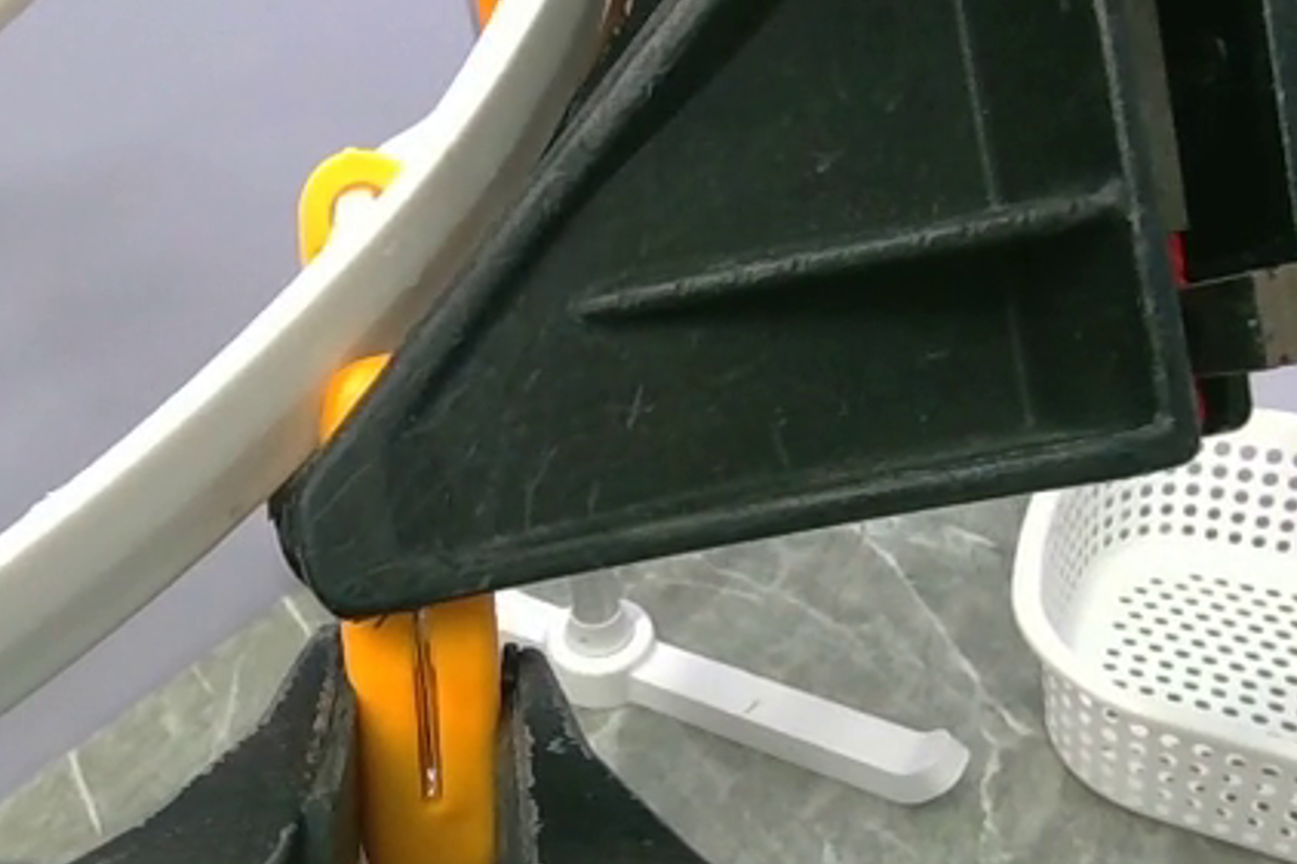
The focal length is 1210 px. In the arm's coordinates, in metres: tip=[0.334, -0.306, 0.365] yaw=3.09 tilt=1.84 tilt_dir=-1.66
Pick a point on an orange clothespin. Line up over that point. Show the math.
Orange clothespin: at (428, 779)
Going straight down, the gripper lands at: (452, 667)
Error right in the picture ≈ 0.000 m
Error up in the picture ≈ -0.027 m
Picture right, in the arm's axes = (cos(yaw), sin(yaw)) = (cos(3.09), sin(3.09)) = (-0.999, 0.052)
Picture up, in the arm's axes = (-sin(yaw), cos(yaw)) = (-0.052, -0.999)
Move = error right × picture right + error up × picture up = 0.000 × (-0.999, 0.052) + (-0.027) × (-0.052, -0.999) = (0.001, 0.027) m
Goal = tip + move = (0.334, -0.306) + (0.001, 0.027) = (0.335, -0.279) m
Distance to move = √(0.001² + 0.027²) = 0.027 m
Already lined up (within 0.02 m)? 0.027 ≥ 0.02, so no
